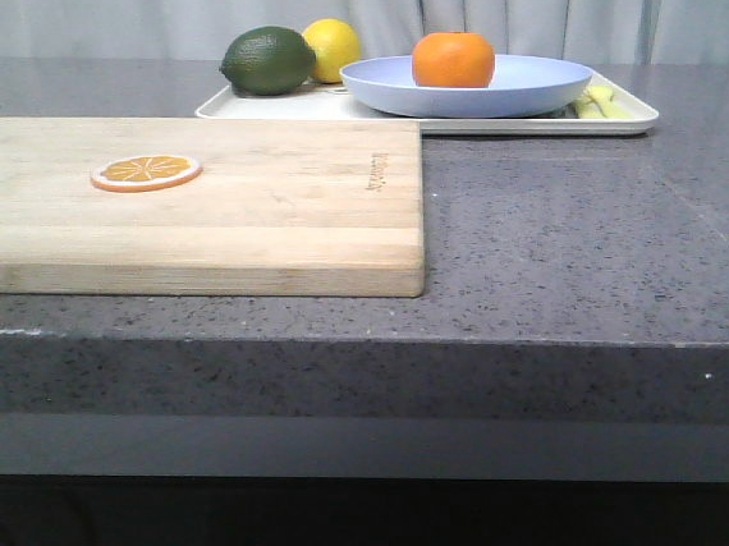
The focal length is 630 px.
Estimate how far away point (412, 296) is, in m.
0.269
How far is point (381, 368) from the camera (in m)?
0.250
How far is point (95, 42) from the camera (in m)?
0.832
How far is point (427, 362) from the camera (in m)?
0.248
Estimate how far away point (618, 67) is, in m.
0.839
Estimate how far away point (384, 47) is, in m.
0.853
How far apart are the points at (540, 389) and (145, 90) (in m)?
0.775
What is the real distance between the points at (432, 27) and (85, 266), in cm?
64.0
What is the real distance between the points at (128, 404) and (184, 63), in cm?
69.3
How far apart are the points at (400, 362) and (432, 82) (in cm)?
34.4
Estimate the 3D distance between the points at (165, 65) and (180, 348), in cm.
70.3
